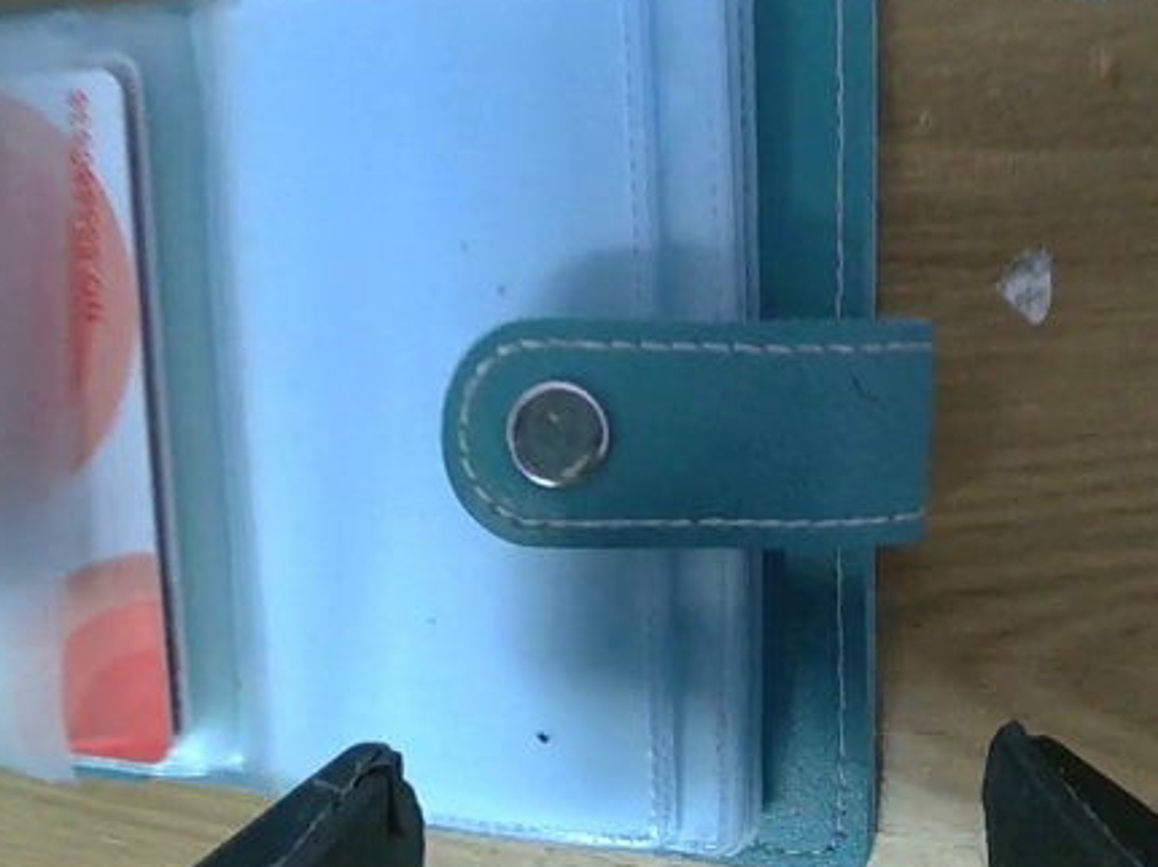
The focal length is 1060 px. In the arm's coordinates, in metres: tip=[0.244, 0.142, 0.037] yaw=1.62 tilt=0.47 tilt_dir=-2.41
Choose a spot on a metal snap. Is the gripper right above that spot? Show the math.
Metal snap: pixel (561, 432)
Going straight down, the gripper lands at: (748, 740)
Error right in the picture ≈ -0.013 m
Error up in the picture ≈ 0.034 m
Picture right, in the arm's axes = (cos(yaw), sin(yaw)) = (cos(1.62), sin(1.62)) = (-0.049, 0.999)
Picture up, in the arm's axes = (-sin(yaw), cos(yaw)) = (-0.999, -0.049)
Move = error right · picture right + error up · picture up = -0.013 · (-0.049, 0.999) + 0.034 · (-0.999, -0.049) = (-0.033, -0.015) m
New position = tip + move = (0.244, 0.142) + (-0.033, -0.015) = (0.211, 0.127) m
Distance to move = √((-0.033)² + (-0.015)²) = 0.036 m
Lined up (within 0.02 m)? 0.036 ≥ 0.02, so no
